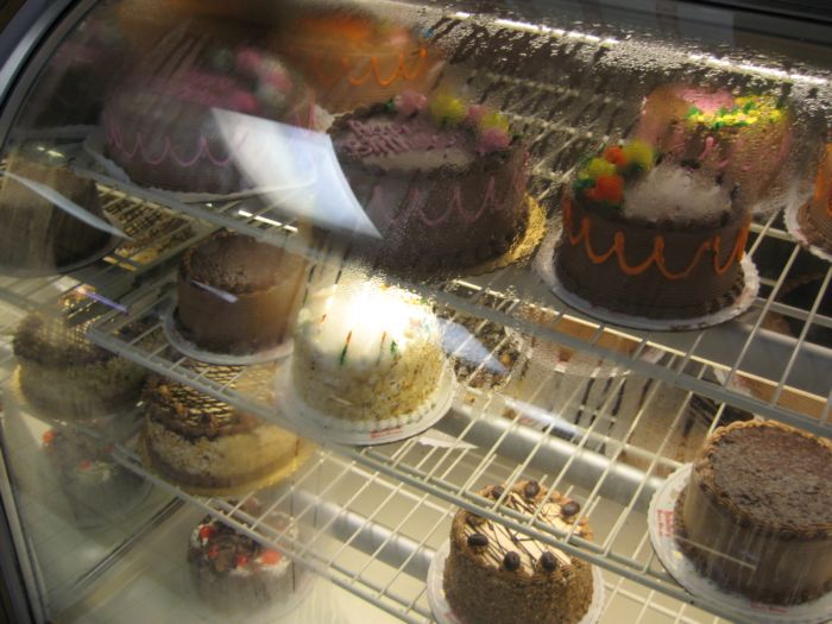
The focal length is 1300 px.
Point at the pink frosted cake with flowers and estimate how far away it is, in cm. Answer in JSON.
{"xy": [190, 126], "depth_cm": 151.6}
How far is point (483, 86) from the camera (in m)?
1.39
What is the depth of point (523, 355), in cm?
149.1
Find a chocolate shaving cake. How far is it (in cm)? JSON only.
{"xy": [209, 440], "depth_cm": 171.2}
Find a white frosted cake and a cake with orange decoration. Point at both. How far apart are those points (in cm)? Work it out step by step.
White frosted cake: pixel (366, 354), depth: about 151.2 cm
Cake with orange decoration: pixel (650, 238), depth: about 131.2 cm
Offset across the image: about 31.9 cm
Depth offset = 151.2 - 131.2 = 20.0 cm
Total distance = sqrt(offset across the image^2 + depth offset^2) = sqrt(31.9^2 + 20.0^2) = 37.7 cm
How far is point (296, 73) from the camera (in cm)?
147.1
